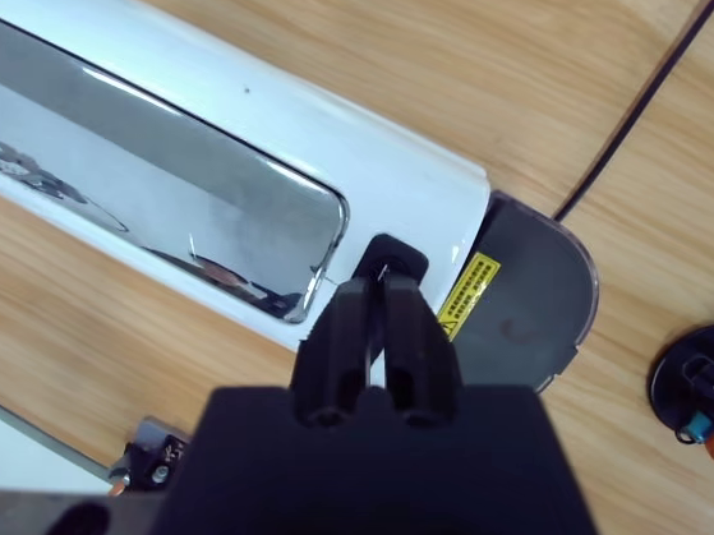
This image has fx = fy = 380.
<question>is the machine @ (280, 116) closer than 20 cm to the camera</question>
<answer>Yes</answer>
